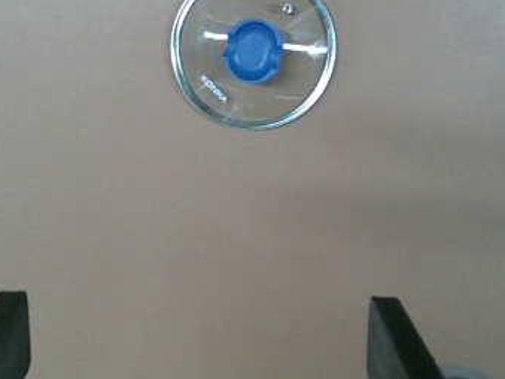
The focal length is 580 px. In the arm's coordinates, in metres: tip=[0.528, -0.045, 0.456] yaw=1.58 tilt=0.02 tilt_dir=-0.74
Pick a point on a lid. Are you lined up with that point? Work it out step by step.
Lid: pixel (252, 33)
Where the gripper would land: (232, 125)
Offset right in the picture ≈ 0.022 m
Offset up in the picture ≈ 0.096 m
Picture right, in the arm's axes = (cos(yaw), sin(yaw)) = (cos(1.58), sin(1.58)) = (-0.009, 1.000)
Picture up, in the arm's axes = (-sin(yaw), cos(yaw)) = (-1.000, -0.009)
Move = offset right * picture right + offset up * picture up = 0.022 * (-0.009, 1.000) + 0.096 * (-1.000, -0.009) = (-0.096, 0.021) m
Goal = tip + move = (0.528, -0.045) + (-0.096, 0.021) = (0.432, -0.024) m
Length of the move = sqrt((-0.096)^2 + 0.021^2) = 0.098 m
Lined up (within 0.02 m)? 0.098 >= 0.02, so no
